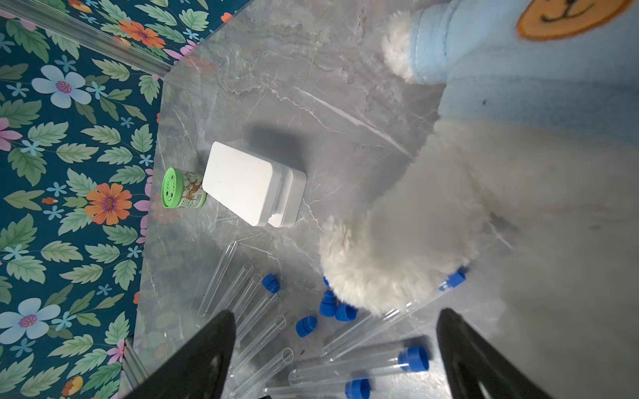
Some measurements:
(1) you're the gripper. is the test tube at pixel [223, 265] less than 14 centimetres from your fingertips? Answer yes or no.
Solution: no
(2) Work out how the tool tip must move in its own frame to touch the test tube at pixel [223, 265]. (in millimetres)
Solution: 175 millimetres to the left; 170 millimetres down; 213 millimetres forward
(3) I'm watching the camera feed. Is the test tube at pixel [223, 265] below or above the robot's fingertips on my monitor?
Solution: above
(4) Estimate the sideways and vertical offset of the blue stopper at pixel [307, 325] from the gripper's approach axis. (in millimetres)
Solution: 25 millimetres to the left; 132 millimetres down
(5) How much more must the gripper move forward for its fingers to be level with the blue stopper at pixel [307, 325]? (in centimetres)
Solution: approximately 9.1 centimetres
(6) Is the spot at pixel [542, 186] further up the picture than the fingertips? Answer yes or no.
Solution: yes
